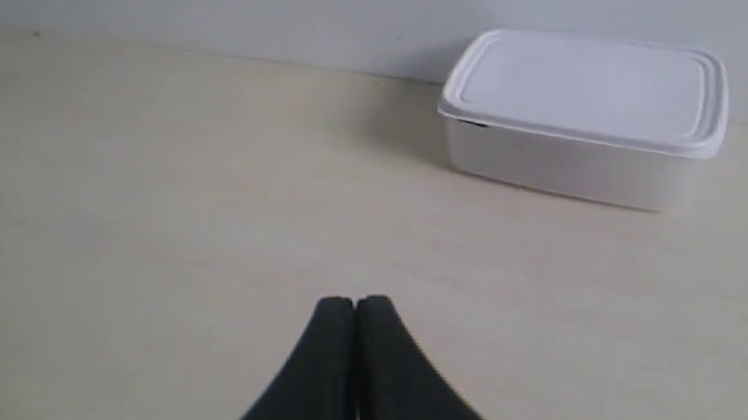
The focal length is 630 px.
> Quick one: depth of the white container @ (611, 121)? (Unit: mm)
419 millimeters.
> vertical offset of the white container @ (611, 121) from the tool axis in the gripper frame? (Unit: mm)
Down 44 millimeters.
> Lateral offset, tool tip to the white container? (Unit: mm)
Right 175 millimeters.
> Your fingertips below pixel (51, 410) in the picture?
No.
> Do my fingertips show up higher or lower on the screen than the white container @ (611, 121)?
Lower.
